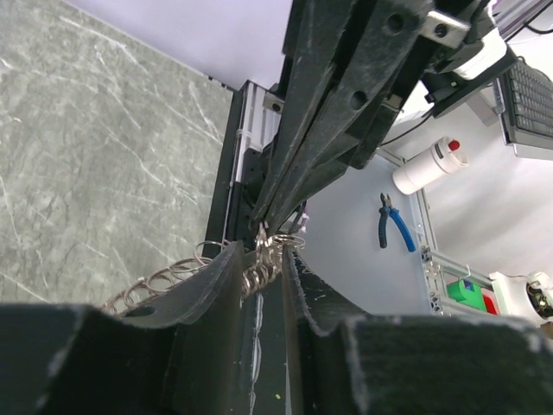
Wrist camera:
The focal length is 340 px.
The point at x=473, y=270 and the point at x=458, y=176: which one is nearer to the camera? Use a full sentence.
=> Checking the point at x=473, y=270 against the point at x=458, y=176, the one with less depth is the point at x=473, y=270.
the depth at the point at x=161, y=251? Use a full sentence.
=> The estimated depth of the point at x=161, y=251 from the camera is 18.3 inches.
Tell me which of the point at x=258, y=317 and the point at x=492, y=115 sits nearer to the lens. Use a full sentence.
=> Of the point at x=258, y=317 and the point at x=492, y=115, the one in front from the camera's view is the point at x=258, y=317.
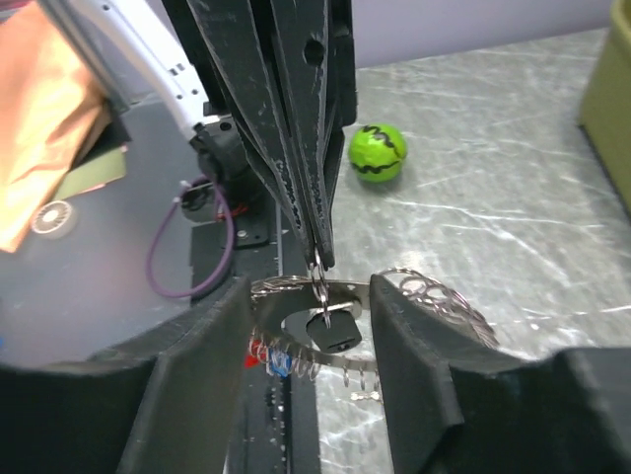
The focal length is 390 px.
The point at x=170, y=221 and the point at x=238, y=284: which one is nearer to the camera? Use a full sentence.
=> Checking the point at x=170, y=221 against the point at x=238, y=284, the one with less depth is the point at x=238, y=284.
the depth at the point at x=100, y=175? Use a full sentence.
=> The estimated depth of the point at x=100, y=175 from the camera is 25.8 inches.
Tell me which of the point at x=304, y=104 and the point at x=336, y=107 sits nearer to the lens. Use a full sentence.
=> Of the point at x=304, y=104 and the point at x=336, y=107, the one in front from the camera's view is the point at x=304, y=104.
